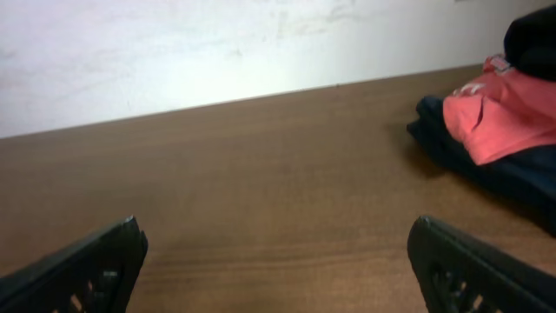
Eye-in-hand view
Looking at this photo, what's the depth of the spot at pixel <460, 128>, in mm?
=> about 282 millimetres
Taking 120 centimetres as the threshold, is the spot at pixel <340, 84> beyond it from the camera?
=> no
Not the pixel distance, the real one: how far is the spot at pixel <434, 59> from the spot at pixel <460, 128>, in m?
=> about 0.354 metres
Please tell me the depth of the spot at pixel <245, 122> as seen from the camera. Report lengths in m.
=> about 0.529 metres
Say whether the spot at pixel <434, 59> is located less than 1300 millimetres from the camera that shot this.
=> yes
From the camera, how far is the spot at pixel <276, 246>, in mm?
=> about 293 millimetres
